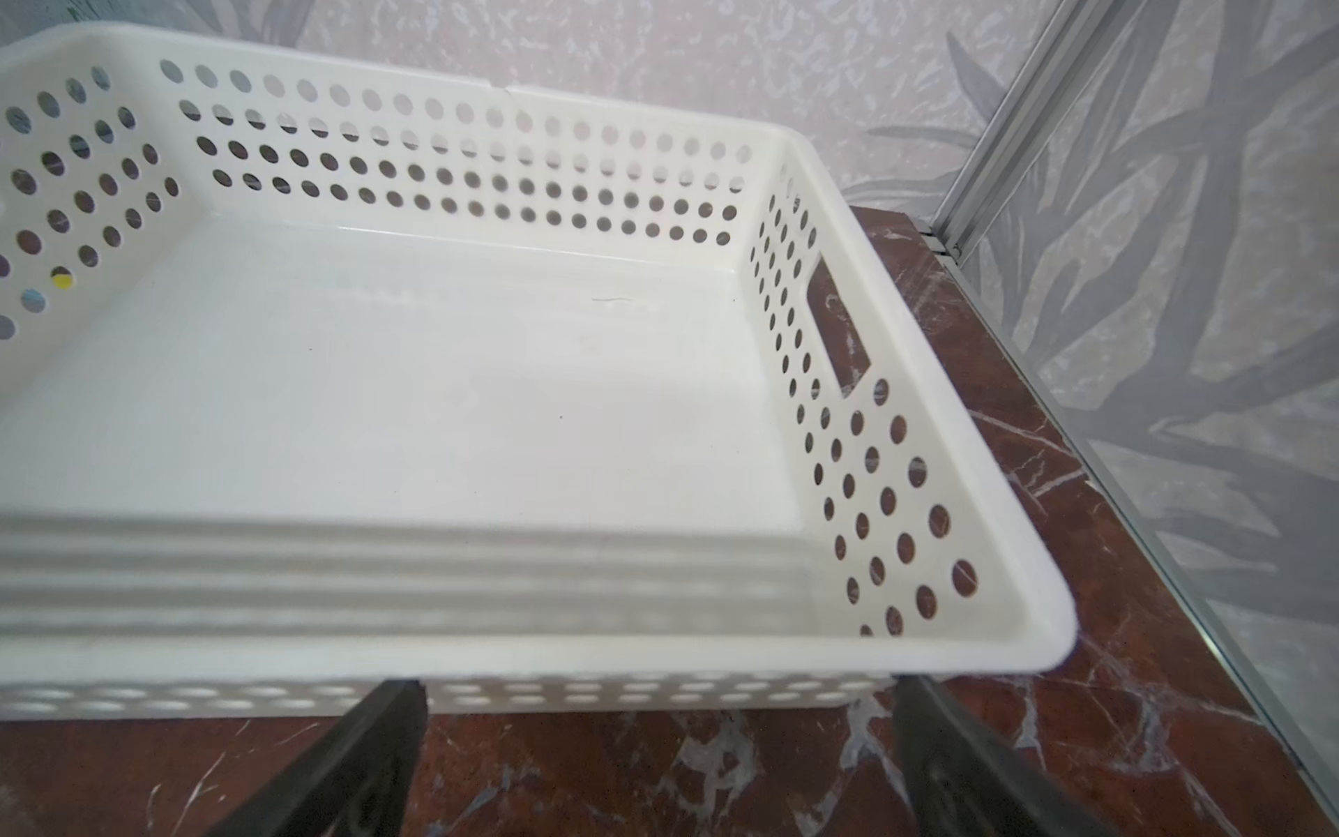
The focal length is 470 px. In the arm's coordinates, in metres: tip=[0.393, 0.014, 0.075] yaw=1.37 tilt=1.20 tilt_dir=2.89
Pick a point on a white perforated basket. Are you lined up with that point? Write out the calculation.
White perforated basket: pixel (429, 411)
Spot straight below the gripper: (627, 750)
Gap right in the image ≈ -0.092 m
Gap up in the image ≈ 0.111 m
Image right, in the arm's axes = (cos(yaw), sin(yaw)) = (cos(1.37), sin(1.37)) = (0.199, 0.980)
Image up, in the arm's axes = (-sin(yaw), cos(yaw)) = (-0.980, 0.199)
Move = gap right · image right + gap up · image up = -0.092 · (0.199, 0.980) + 0.111 · (-0.980, 0.199) = (-0.127, -0.068) m
New position = tip + move = (0.393, 0.014) + (-0.127, -0.068) = (0.266, -0.054) m
Distance to move = √((-0.127)² + (-0.068)²) = 0.144 m
Lined up (within 0.02 m)? 0.144 ≥ 0.02, so no
